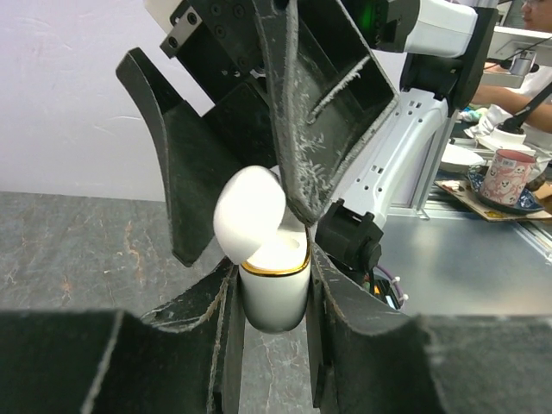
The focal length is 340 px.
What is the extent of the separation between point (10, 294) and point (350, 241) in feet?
1.57

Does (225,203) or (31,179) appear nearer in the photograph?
(225,203)

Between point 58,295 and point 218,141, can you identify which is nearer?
point 218,141

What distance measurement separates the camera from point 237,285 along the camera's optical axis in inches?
4.16

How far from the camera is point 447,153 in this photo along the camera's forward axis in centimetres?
103.6

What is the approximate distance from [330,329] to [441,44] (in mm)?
414

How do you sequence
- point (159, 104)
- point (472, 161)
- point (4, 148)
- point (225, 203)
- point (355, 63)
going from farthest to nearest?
point (472, 161) → point (4, 148) → point (159, 104) → point (355, 63) → point (225, 203)

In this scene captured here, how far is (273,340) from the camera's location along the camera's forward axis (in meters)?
0.45

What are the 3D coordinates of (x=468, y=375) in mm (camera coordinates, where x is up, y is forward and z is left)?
(-15, 31, -17)

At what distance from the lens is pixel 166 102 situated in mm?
186

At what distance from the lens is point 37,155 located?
0.71 metres

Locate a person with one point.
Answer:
(535,13)

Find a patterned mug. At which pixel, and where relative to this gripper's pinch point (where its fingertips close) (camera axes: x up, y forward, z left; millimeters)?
(504, 177), offset (93, 646, -534)

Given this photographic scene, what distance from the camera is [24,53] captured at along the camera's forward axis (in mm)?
617

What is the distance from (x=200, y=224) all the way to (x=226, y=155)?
0.173ft

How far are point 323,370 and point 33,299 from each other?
53.2 centimetres

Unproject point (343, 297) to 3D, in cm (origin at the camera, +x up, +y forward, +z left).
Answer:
(-2.3, 8.9, -1.6)

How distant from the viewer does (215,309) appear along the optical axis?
8.0 centimetres

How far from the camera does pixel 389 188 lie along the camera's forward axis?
45.3 cm
